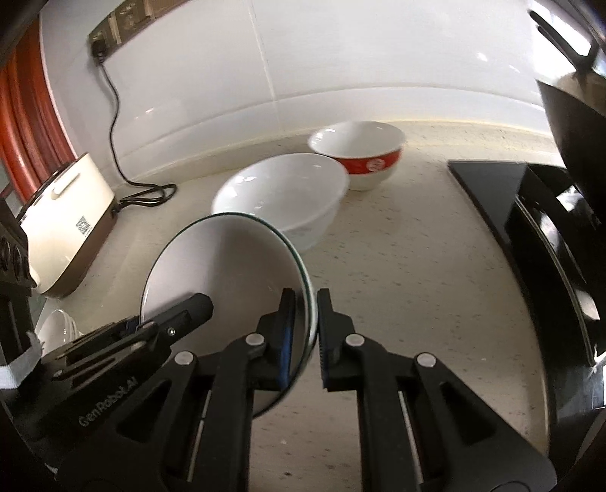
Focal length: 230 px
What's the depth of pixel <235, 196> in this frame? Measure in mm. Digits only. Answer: 197
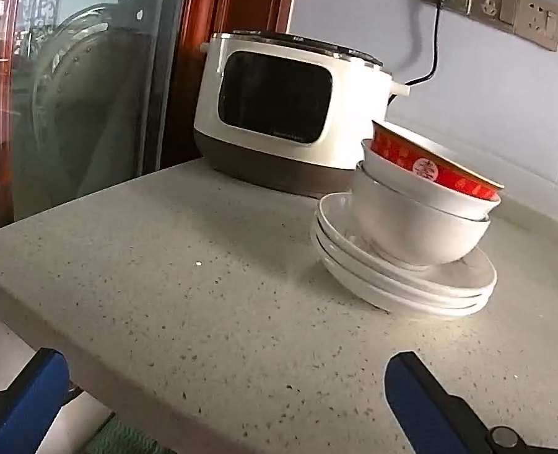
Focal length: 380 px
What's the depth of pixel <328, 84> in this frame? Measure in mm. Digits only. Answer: 333
